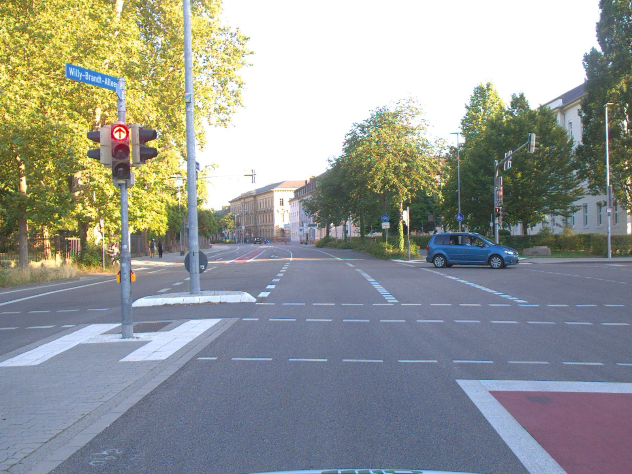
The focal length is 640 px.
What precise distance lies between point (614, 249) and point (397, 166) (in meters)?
14.8

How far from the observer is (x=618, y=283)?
68.5ft

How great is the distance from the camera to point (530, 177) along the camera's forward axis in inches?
1749

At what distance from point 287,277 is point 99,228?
17.6 metres

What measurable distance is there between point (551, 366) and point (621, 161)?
36.5m

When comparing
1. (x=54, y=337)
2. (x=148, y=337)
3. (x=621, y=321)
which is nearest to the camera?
(x=148, y=337)

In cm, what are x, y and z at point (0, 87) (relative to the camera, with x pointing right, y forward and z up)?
(-1293, 2659, 585)

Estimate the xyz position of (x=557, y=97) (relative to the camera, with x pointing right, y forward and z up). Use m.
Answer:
(24.47, 63.86, 13.51)

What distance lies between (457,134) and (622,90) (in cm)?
1201

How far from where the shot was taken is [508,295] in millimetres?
17100

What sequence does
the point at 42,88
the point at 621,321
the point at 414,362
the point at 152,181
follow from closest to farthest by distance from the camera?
the point at 414,362
the point at 621,321
the point at 42,88
the point at 152,181

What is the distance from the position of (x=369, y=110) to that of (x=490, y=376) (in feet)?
144

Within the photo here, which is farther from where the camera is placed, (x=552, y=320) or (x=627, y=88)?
(x=627, y=88)

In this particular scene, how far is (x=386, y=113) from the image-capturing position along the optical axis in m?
42.9

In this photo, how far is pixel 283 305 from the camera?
47.9ft

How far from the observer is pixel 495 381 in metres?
6.91

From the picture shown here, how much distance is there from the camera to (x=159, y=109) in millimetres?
44820

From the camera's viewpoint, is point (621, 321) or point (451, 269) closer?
point (621, 321)

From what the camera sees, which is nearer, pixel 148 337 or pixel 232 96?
pixel 148 337

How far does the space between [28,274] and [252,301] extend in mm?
15445

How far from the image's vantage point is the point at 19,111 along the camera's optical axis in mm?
24912

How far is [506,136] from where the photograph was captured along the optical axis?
4627 cm

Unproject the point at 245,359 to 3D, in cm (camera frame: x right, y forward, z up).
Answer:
(-88, 804, -146)
